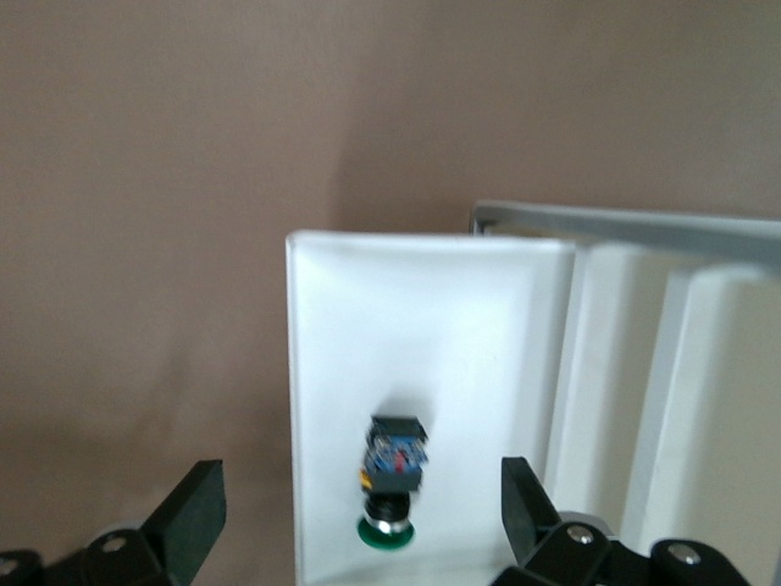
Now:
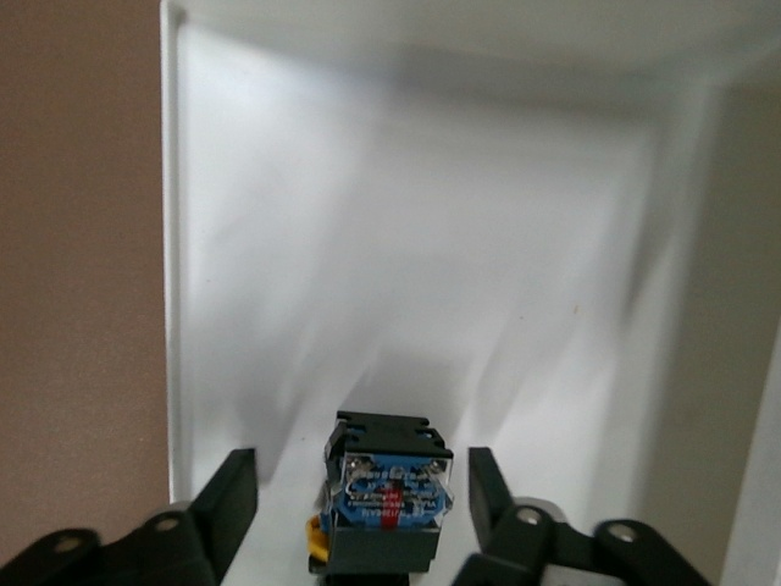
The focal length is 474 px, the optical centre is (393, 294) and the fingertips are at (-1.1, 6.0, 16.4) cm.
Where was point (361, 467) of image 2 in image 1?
[384, 442]
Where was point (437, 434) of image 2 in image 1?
[420, 424]
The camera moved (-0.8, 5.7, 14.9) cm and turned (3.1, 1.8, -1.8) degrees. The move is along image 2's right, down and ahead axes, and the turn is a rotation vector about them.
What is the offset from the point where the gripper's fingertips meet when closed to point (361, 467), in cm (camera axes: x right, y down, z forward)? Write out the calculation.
In image 1: (384, 442)
Lens distortion: small
Without the rotation = (384, 442) rotated by (-3.1, -1.8, 1.8) degrees = (364, 470)
Disparity in x = 364 - 361 = 3 px, too small to triangulate
Estimated depth ≈ 13.3 cm
Right of the camera = (x - centre x) * depth / focal length = (361 - 393) * 13.3 / 474 = -0.9 cm
Down from the camera = (y - centre y) * depth / focal length = (467 - 294) * 13.3 / 474 = 4.9 cm
From the fingertips = (right, down, depth) - fingertips = (-0.9, 4.9, 13.3) - (-1.1, 6.0, 16.4) = (0.2, -1.1, -3.1) cm
Between the fingers? maybe
